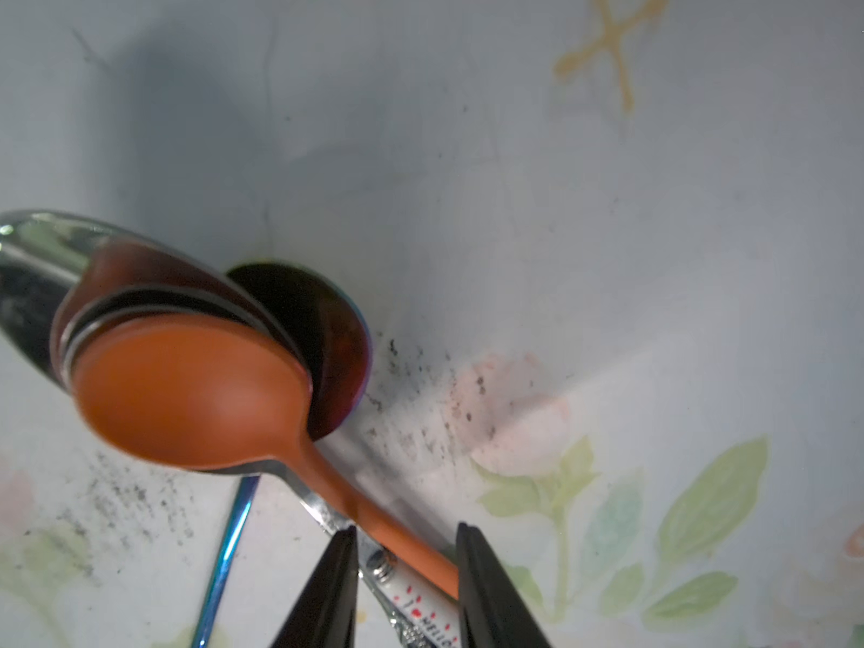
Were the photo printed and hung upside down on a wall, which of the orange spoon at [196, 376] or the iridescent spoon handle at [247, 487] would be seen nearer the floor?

the orange spoon

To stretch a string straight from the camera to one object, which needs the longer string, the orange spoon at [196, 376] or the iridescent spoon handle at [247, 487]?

the iridescent spoon handle

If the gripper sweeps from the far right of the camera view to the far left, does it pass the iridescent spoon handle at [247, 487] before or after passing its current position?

after

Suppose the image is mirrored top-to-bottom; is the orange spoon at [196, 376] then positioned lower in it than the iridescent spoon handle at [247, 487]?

yes

